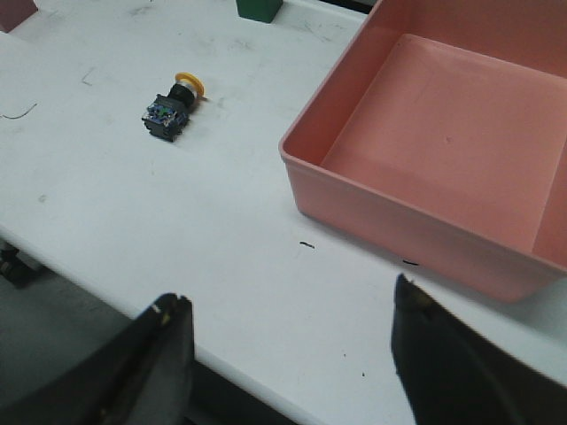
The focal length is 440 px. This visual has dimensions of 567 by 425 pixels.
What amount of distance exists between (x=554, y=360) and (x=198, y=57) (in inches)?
20.01

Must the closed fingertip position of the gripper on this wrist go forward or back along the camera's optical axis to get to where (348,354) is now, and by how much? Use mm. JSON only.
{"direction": "forward", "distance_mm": 252}

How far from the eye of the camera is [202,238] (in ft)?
1.427

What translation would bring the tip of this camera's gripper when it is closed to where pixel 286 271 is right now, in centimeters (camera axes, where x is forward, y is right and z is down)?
(29.5, 0.3, 3.3)

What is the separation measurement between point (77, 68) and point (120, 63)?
5.6 cm

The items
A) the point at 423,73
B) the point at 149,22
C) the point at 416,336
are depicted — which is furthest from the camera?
the point at 149,22

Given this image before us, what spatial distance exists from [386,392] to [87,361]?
32.2 cm

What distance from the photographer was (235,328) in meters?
0.386

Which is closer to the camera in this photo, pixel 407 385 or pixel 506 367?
pixel 506 367

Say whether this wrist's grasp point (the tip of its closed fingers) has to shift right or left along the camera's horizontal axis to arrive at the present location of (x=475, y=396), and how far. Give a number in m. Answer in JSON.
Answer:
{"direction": "right", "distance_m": 0.028}

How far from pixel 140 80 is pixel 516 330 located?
0.496m

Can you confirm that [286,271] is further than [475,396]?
Yes

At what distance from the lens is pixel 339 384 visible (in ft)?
1.171

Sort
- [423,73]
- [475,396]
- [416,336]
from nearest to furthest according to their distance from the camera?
[475,396] < [416,336] < [423,73]

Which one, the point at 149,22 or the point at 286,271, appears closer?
the point at 286,271

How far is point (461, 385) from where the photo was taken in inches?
2.95

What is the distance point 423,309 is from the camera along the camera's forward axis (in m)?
0.096

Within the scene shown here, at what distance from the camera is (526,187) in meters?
0.439

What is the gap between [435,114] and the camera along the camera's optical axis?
495mm

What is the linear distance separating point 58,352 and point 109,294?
2.836 ft

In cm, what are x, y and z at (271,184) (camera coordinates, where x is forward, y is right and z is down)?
(46.4, -1.0, -1.9)

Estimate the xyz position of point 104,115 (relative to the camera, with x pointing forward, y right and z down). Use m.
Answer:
(0.530, -0.213, -0.105)

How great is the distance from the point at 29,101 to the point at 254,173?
1.018 ft

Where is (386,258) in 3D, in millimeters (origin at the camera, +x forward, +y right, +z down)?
(410, 100, 53)

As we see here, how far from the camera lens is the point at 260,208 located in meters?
0.449

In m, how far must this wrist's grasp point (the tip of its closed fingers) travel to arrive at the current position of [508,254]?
0.250

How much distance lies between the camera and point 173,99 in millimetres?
501
